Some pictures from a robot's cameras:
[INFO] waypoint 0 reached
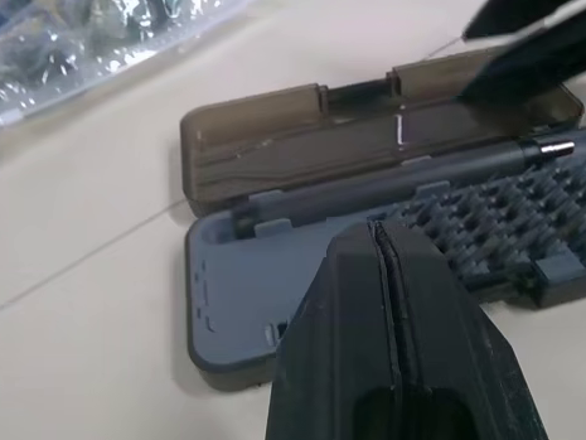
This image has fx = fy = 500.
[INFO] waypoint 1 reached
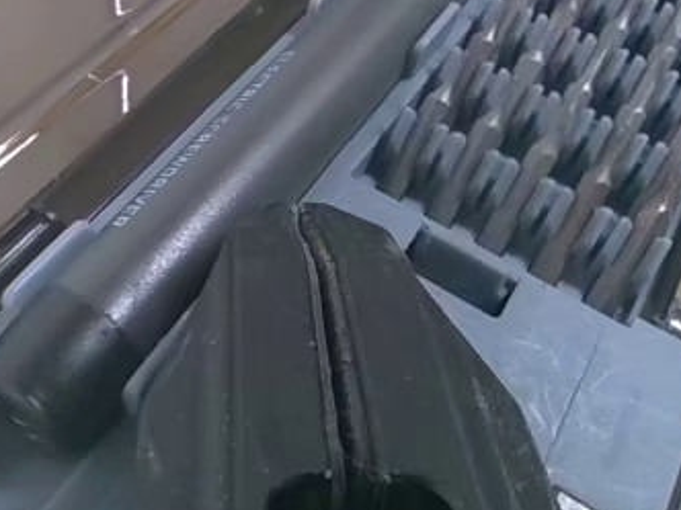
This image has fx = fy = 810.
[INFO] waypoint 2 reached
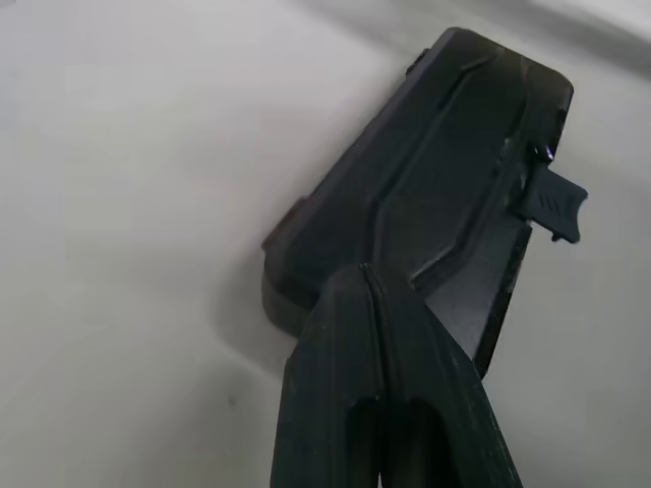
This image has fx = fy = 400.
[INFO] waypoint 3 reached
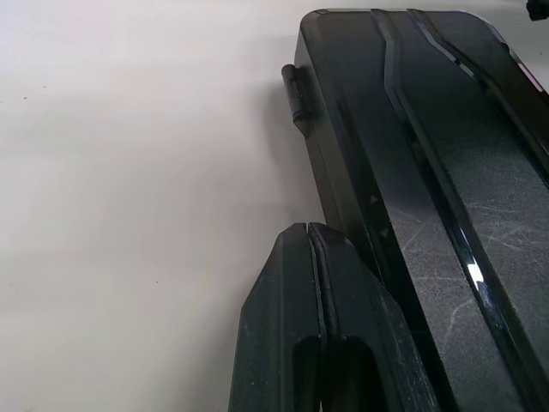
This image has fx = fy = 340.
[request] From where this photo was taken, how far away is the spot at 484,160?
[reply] 9.2 centimeters.
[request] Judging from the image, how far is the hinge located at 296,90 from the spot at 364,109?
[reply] 3.1 centimeters.
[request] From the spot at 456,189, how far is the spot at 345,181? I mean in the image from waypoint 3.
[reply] 2.8 centimeters.
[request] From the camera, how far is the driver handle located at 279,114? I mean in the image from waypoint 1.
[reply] 11.5 centimeters.
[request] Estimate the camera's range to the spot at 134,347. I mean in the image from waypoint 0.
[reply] 19.9 centimeters.
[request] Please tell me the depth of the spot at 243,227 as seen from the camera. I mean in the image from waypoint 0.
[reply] 21.7 centimeters.
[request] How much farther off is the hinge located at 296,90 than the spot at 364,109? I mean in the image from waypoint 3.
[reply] 2.1 centimeters.
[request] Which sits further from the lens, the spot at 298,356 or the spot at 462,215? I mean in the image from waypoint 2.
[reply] The spot at 462,215.
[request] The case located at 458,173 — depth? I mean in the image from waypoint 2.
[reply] 15.5 centimeters.
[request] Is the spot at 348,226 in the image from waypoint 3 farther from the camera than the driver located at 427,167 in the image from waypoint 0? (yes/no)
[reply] No.
